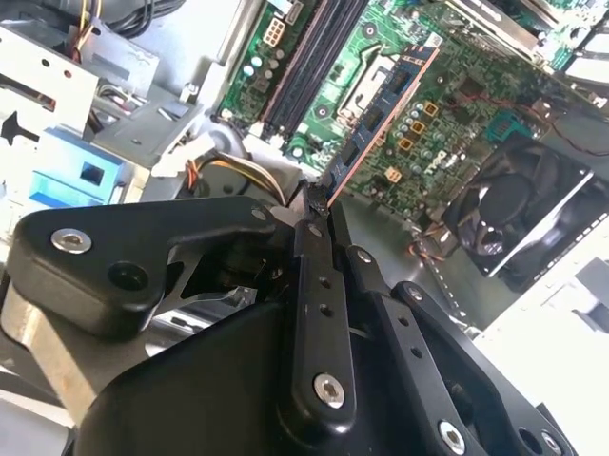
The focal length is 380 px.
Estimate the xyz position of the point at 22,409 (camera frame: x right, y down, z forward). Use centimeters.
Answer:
(-28.6, 18.6, 37.9)

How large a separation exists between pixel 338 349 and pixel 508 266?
0.234m

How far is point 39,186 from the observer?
0.670 ft

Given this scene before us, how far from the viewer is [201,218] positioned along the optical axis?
9.5 centimetres

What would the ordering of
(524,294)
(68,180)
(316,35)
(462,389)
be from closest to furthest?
(462,389) < (68,180) < (524,294) < (316,35)

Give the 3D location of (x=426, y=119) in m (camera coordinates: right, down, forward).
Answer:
(0.113, -0.099, 0.344)

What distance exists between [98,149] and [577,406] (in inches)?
30.21

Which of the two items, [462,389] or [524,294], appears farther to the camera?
[524,294]

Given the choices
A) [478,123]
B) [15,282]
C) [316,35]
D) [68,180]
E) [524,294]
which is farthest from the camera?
[478,123]

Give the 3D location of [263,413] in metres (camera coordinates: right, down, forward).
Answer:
(-0.007, 0.031, 0.062)

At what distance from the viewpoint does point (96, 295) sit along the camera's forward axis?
63 mm

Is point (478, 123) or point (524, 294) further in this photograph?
point (478, 123)

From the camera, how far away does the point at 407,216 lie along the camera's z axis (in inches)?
15.41

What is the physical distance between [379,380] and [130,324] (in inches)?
1.97

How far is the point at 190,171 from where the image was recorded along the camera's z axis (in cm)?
32.2

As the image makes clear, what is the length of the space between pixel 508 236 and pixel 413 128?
0.434ft

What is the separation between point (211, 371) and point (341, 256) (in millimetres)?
65

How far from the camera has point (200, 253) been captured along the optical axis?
0.309ft

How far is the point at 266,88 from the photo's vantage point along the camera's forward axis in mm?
319

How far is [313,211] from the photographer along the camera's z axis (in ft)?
0.460

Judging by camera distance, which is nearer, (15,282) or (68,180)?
(15,282)

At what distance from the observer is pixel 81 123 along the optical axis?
0.632 feet

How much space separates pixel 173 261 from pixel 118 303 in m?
0.024
